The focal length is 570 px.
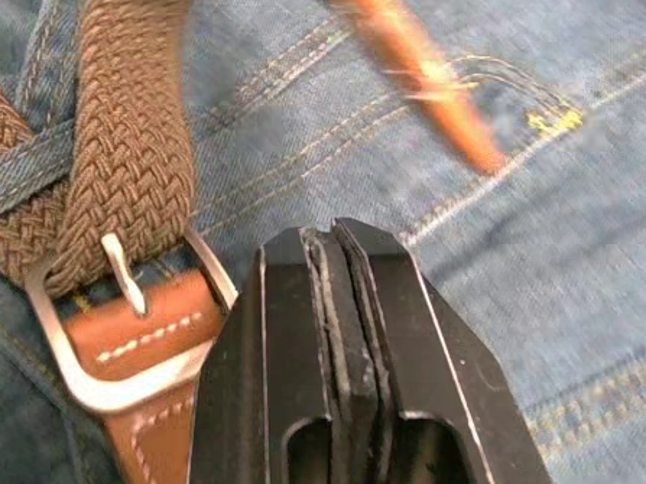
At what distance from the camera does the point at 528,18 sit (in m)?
0.20

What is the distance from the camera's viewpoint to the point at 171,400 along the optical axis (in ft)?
0.34

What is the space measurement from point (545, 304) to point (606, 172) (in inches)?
2.03

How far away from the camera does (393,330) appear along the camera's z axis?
0.07 meters

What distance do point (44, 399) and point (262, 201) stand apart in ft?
0.23

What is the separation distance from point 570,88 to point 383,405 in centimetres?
16.2

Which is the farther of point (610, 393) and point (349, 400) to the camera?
point (610, 393)

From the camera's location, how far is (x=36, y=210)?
0.12 m

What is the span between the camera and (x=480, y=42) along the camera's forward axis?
194 millimetres

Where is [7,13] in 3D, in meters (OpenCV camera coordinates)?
(-0.088, -0.064, 0.150)

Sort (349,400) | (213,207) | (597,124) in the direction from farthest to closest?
(597,124), (213,207), (349,400)

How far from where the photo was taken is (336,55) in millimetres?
177

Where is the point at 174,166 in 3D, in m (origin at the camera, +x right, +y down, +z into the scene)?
(-0.033, -0.017, 0.126)

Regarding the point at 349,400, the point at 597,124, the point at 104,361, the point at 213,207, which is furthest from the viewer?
the point at 597,124

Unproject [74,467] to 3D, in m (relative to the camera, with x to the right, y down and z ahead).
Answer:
(-0.050, 0.045, 0.112)

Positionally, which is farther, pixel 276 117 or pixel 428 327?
pixel 276 117

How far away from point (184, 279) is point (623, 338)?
112 mm

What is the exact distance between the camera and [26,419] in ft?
0.38

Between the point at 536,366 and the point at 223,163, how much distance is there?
9.4 centimetres

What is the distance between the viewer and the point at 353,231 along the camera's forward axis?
8.6cm

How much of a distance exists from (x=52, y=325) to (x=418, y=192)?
0.10m

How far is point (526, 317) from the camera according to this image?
0.15m

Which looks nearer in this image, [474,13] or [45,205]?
[45,205]
